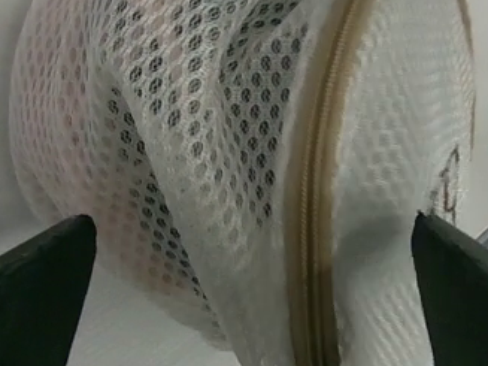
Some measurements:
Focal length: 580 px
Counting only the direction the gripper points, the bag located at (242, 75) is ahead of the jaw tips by 2.1 centimeters.
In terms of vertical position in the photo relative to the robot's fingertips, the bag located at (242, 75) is further up.
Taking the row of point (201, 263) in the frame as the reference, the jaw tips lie above it.
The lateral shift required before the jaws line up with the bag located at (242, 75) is 0.4 centimeters left.
